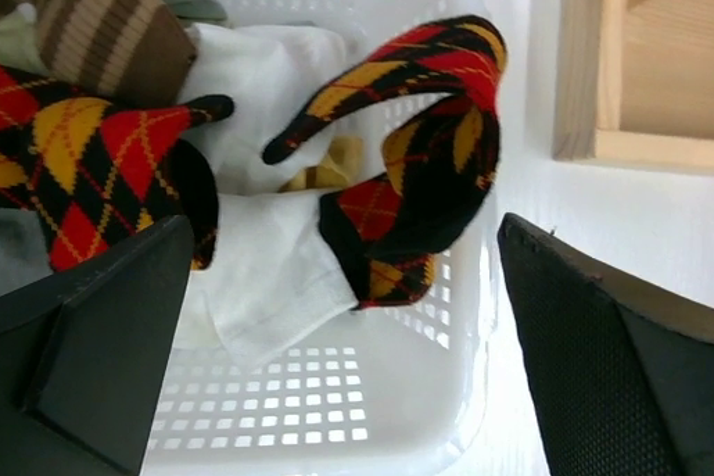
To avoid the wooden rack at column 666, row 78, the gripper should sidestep left.
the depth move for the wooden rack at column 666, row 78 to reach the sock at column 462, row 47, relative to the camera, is closer
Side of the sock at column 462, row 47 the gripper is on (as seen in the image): left
